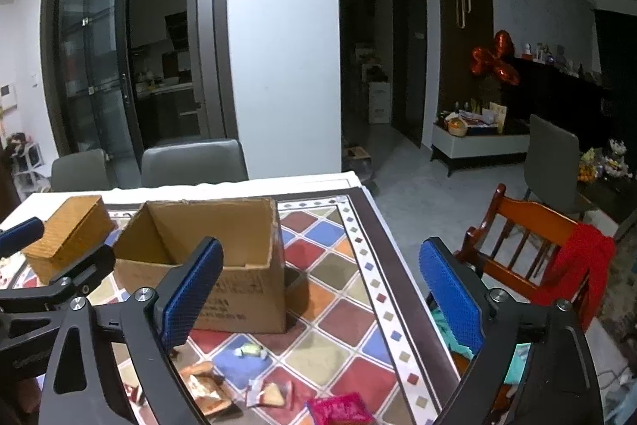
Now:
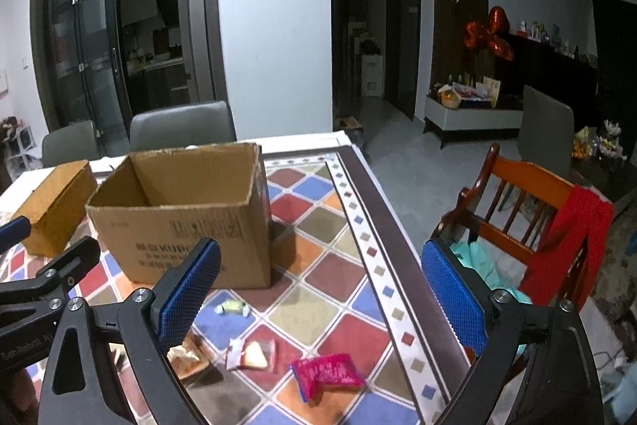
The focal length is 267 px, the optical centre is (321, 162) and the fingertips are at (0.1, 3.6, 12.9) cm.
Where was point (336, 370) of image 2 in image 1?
[348, 409]
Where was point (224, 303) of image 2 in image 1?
[243, 346]
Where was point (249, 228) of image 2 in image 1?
[269, 286]
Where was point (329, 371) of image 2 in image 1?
[342, 409]
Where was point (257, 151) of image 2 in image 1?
[273, 207]
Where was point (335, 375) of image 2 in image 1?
[347, 413]
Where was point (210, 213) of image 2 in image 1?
[233, 274]
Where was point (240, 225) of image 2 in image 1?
[261, 284]
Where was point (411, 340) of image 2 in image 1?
[416, 379]
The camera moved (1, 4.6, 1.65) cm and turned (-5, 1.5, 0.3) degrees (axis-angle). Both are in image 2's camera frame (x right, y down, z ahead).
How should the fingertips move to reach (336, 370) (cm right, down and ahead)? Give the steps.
In image 1: (348, 409)
Lens distortion: too large to triangulate
Depth by eye ≈ 19.7 cm
Right of the camera ≈ 1.4 cm
Down from the camera ≈ 19.8 cm
Offset = (right, down, depth) − fingertips = (1.4, 19.8, 19.7) − (0.1, 3.6, 12.9) = (1.3, 16.2, 6.8) cm
Would the fingertips close on that exact spot? no
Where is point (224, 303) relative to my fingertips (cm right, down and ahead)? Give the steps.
In image 1: (243, 346)
Lens distortion: too large to triangulate
Depth by eye ≈ 28.7 cm
Right of the camera ≈ -12.2 cm
Down from the camera ≈ 17.7 cm
Offset = (right, down, depth) − fingertips = (-12.2, 17.7, 28.7) − (0.1, 3.6, 12.9) = (-12.3, 14.1, 15.8) cm
Would the fingertips close on that exact spot? no
